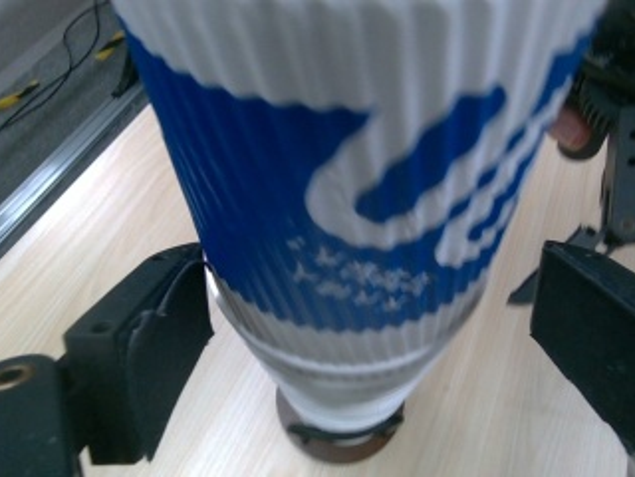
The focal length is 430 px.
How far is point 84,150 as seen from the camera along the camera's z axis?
1.401 m

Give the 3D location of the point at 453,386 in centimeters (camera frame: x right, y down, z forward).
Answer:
(11.8, 12.9, 37.1)

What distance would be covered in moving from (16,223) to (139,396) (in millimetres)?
1460

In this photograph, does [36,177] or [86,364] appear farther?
[36,177]

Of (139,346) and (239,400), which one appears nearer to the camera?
(139,346)

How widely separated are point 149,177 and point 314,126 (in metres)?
0.486

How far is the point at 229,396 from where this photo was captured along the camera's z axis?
1.218ft

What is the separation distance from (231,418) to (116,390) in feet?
1.068

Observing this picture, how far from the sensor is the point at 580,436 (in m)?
0.348

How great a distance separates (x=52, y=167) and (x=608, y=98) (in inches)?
60.22

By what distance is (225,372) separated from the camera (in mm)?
381

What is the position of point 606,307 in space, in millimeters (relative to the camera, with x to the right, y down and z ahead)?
(47, 11, 69)

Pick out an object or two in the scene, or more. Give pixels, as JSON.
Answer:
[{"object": "cup", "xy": [346, 199]}]

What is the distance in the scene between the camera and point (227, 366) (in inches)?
15.11

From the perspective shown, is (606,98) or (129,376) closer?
(129,376)

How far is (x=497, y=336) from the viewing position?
15.44 inches

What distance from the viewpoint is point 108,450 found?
0.070 m

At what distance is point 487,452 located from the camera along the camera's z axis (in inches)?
13.55
